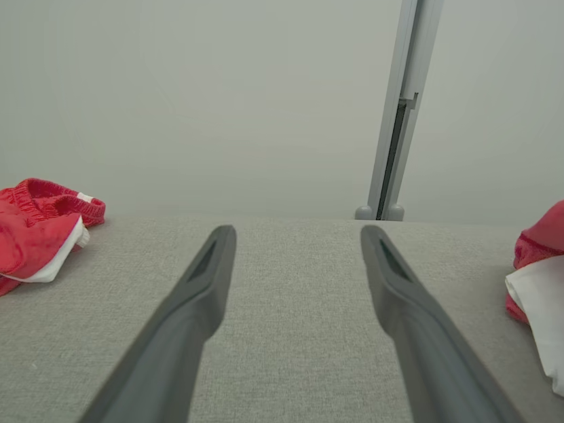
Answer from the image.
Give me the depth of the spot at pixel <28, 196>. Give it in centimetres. 39.3
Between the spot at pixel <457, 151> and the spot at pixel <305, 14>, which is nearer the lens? spot at pixel <305, 14>
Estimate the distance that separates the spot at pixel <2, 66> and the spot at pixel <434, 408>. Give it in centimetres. 84.1
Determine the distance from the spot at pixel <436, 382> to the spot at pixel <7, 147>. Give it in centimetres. 87.8
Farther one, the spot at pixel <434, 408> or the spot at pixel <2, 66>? spot at pixel <2, 66>
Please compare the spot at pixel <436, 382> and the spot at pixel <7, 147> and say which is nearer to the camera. spot at pixel <436, 382>
